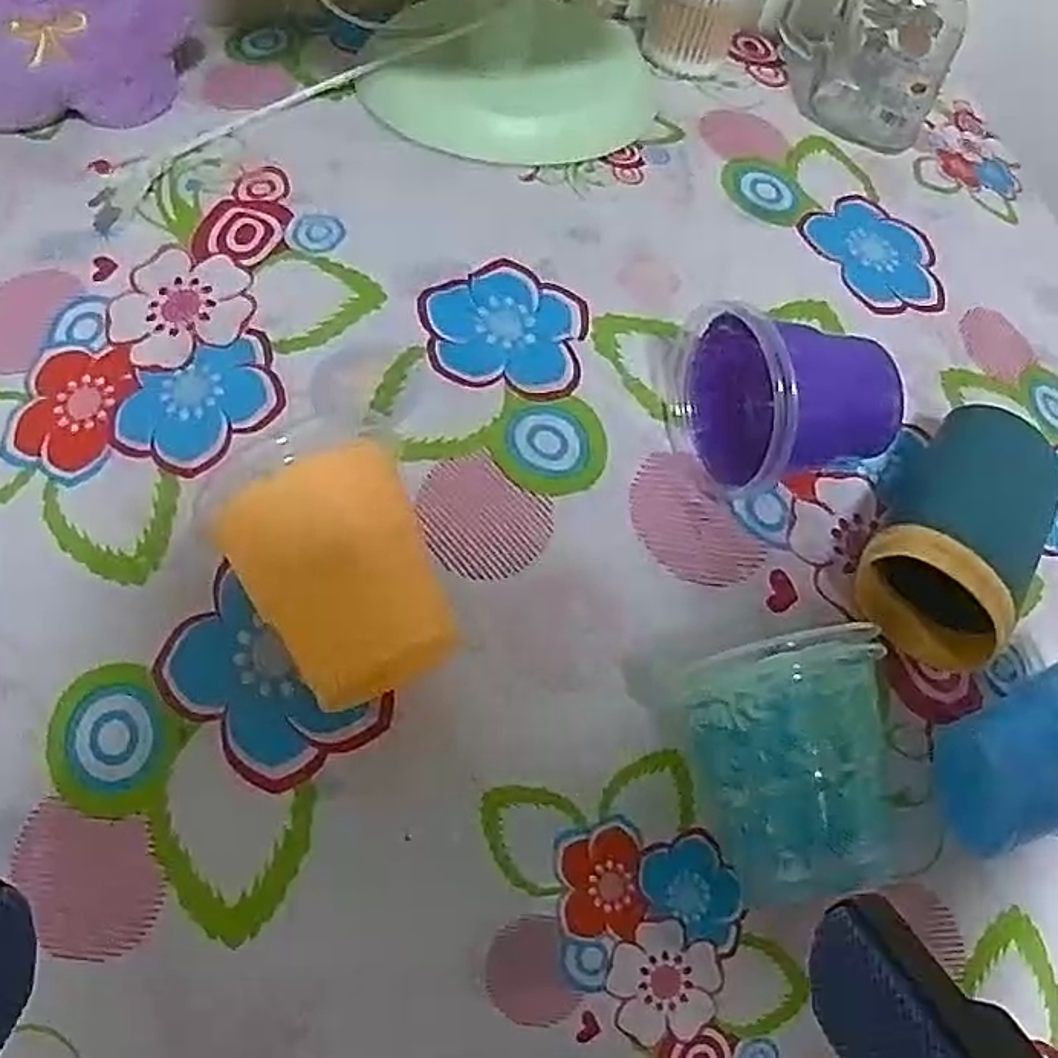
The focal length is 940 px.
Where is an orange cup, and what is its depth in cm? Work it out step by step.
Pixel: (317, 534)
Opposite edges: (260, 613), (414, 512)
Span in pixels = √((414 - 260)² + (613 - 512)²) = 184 px
Physical span ≈ 6.0 cm
Distance from the camera = focal length × physical span / span in pixels = 940 × 6.0 / 184 = 30.7 cm
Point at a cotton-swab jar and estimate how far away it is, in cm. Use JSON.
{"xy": [691, 2], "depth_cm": 45.5}
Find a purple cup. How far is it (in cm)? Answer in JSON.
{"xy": [775, 375], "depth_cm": 31.3}
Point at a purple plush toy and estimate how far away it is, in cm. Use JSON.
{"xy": [80, 9], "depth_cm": 40.0}
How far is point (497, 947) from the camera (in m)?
0.299
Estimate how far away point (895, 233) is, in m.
0.451
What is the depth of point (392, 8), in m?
0.524
